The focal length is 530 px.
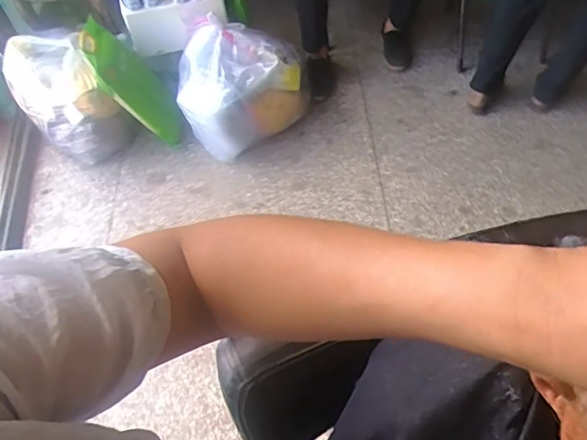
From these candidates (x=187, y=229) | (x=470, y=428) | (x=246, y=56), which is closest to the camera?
(x=187, y=229)

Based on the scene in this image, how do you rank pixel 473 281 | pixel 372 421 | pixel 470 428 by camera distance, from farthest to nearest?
pixel 372 421, pixel 470 428, pixel 473 281

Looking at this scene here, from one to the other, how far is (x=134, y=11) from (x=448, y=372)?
1.652 metres

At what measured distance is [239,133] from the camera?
1774 mm

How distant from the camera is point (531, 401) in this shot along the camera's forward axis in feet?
1.424

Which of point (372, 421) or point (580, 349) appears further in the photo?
point (372, 421)

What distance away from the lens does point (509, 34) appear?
5.990 ft

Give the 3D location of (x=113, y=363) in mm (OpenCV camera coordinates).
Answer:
(-87, 70, 263)

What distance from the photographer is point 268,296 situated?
27.3 cm

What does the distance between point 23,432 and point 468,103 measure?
208.3 cm

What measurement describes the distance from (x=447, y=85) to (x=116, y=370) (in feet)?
6.744

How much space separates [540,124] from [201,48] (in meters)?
1.162

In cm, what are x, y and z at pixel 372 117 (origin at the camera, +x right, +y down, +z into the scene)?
(32.2, -41.7, 215.2)

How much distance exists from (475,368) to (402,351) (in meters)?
0.096

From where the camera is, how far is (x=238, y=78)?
1635mm

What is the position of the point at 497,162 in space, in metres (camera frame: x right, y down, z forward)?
(0.707, -0.200, 1.795)

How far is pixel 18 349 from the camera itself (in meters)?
0.234

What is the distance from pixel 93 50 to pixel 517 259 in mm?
1718

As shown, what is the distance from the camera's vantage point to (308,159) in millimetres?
1905

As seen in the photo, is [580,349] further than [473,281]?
No

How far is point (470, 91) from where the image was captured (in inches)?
80.94

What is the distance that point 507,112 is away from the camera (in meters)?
1.938
